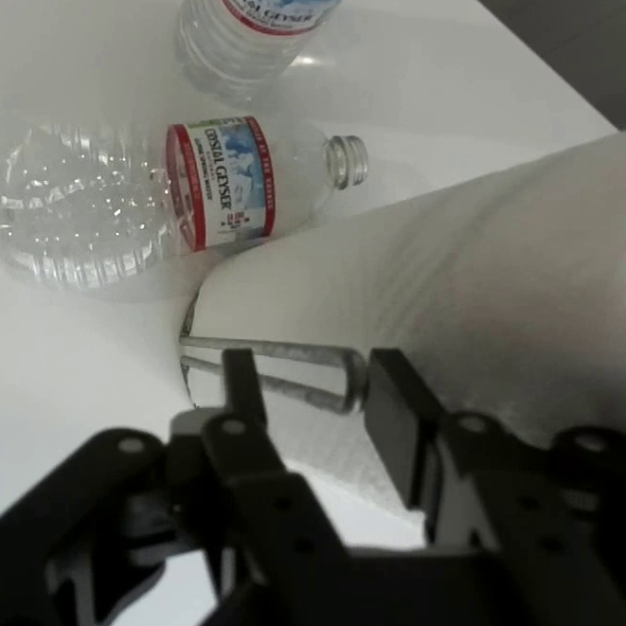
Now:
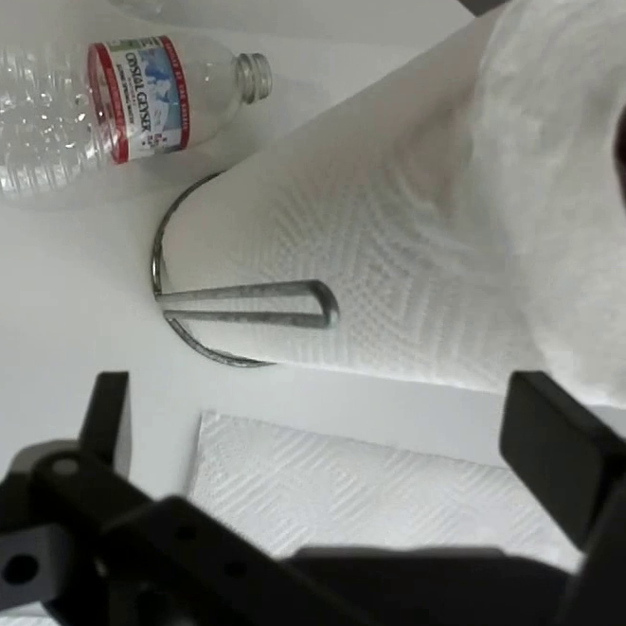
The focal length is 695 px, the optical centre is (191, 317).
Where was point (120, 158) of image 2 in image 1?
[197, 244]
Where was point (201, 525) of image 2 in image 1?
on the gripper
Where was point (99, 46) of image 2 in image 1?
[179, 127]
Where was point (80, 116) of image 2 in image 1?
[154, 197]
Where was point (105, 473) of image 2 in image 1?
on the gripper
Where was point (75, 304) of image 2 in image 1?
[136, 404]
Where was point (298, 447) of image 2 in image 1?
hidden
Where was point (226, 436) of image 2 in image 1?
hidden
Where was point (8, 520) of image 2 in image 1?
on the gripper
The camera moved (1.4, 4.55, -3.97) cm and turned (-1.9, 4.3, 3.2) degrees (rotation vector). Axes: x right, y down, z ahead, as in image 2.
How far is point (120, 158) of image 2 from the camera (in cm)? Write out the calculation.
Same point in image 1: (197, 244)
Lens distortion: small
Corrected for the turn = (197, 244) rotated by (1.9, -4.3, -3.2) degrees = (140, 222)
Disparity in y = 222 - 158 = 64 px
Pixels from centre = 222 - 317 = -95 px
Depth = (focal length * move down - pixels from centre * move ahead) / disparity = (695 * 4.55 - (-95) * (-3.97)) / 64 = (3162.25 - 377.15) / 64 = 2785.1 / 64 = 43.5 cm
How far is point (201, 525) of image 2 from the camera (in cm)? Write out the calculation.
Same point in image 1: it moves with the camera, so can't triangulate
Depth by eye ~ 9.2 cm
